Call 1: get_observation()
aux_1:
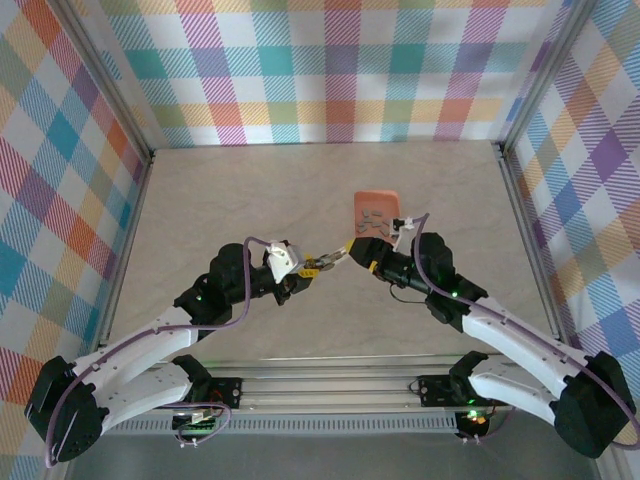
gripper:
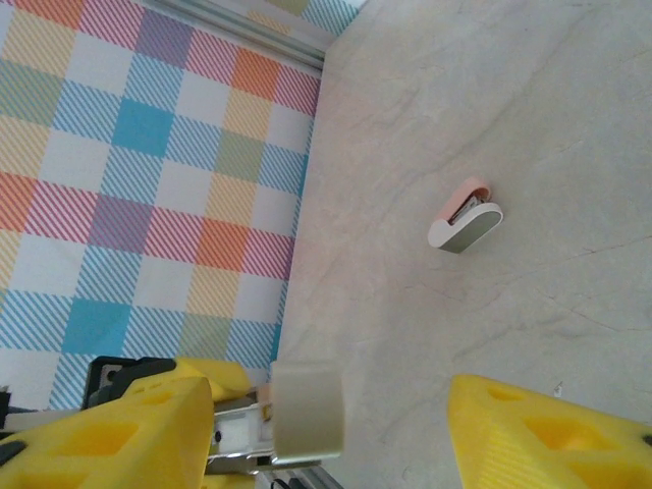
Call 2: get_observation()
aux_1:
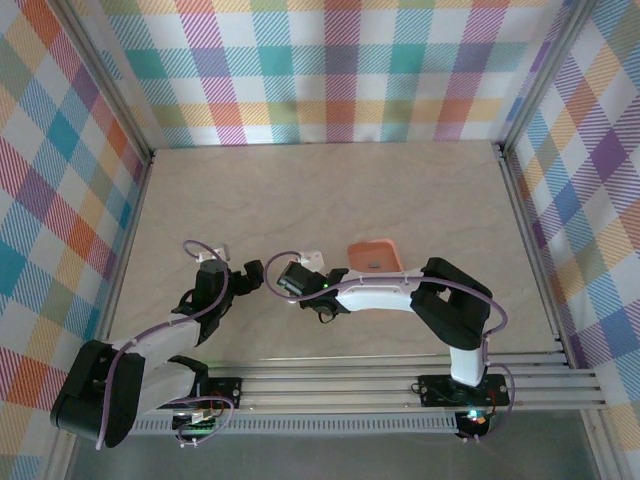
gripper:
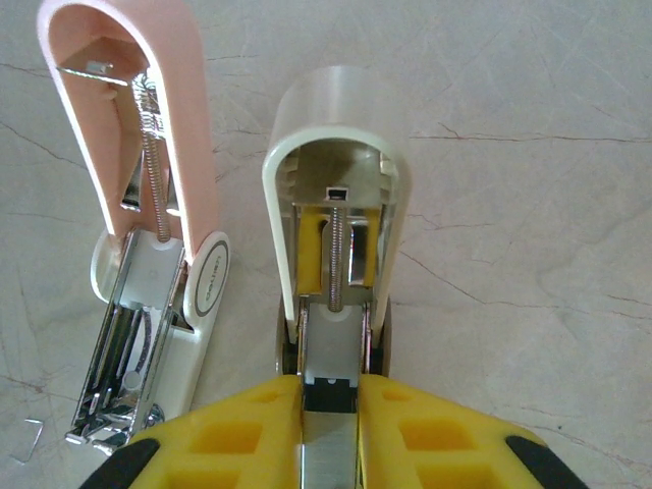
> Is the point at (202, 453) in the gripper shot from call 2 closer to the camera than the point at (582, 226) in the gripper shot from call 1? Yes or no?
Yes
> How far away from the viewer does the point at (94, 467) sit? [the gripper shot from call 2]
12 centimetres
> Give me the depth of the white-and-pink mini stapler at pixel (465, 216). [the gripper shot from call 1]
33 centimetres
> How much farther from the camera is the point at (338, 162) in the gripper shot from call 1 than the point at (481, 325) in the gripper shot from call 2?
52 centimetres
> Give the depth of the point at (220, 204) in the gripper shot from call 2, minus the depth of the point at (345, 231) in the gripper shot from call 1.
-44 centimetres
